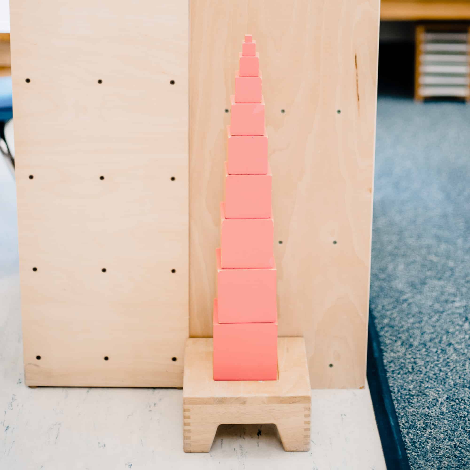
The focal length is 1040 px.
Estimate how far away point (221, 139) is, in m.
1.709
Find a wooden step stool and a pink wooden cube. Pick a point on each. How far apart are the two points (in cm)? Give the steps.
Wooden step stool: at (245, 397), depth ≈ 162.3 cm
Pink wooden cube: at (244, 350), depth ≈ 165.9 cm
Difference in the image plane ≈ 6.8 cm
Depth difference = 165.9 − 162.3 = 3.6 cm
Straight-line distance = √(difference in the image plane² + depth difference²) = √(6.8² + 3.6²) = 7.7 cm
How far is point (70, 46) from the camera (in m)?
1.674
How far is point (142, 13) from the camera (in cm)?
166.1
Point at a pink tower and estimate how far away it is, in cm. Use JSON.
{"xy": [246, 241], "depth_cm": 160.9}
